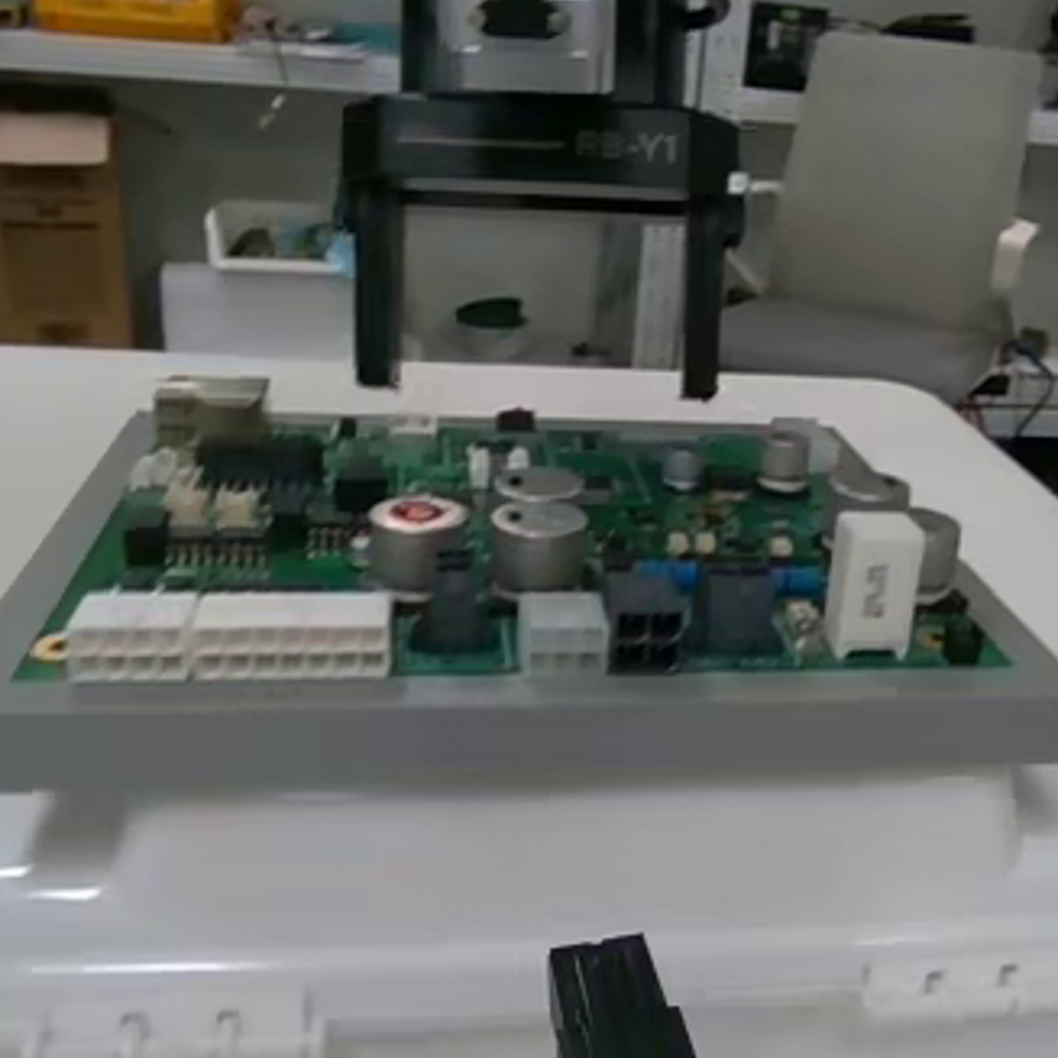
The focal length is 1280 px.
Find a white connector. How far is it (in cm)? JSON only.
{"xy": [105, 639], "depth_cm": 20.1}
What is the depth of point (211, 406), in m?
0.311
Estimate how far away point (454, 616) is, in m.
0.217
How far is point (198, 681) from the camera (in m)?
0.202
